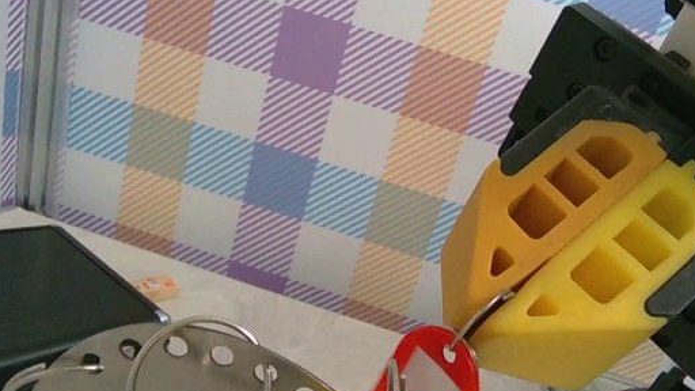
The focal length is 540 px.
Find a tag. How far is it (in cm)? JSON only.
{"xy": [440, 375], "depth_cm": 11.0}
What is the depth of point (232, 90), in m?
0.701
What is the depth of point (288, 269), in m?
0.757
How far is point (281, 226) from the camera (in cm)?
74.2
